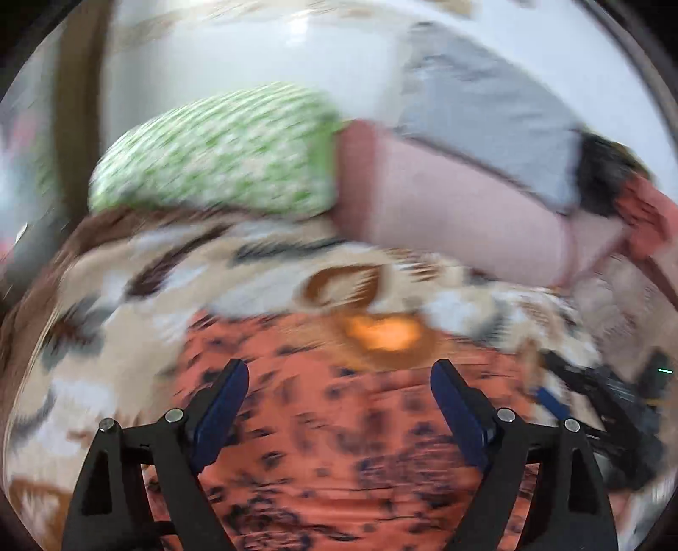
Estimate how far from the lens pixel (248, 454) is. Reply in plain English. Pixel (248, 454) sits about 7.7 inches away.
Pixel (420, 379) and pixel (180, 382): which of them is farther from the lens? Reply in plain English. Pixel (420, 379).
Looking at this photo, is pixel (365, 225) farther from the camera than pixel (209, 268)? Yes
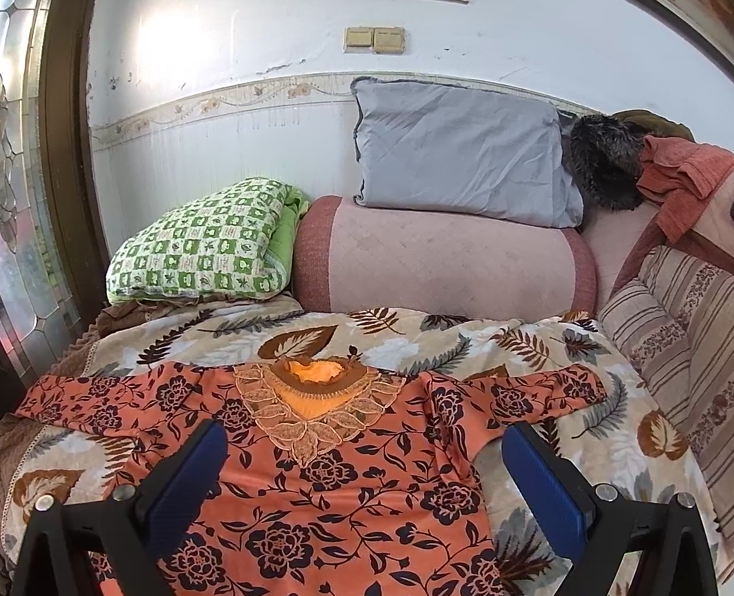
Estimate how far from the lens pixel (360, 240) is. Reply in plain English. Pixel (360, 240) sits about 30.2 inches away.
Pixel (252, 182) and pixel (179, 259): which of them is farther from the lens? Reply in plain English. Pixel (252, 182).
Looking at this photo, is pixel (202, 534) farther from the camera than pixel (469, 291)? No
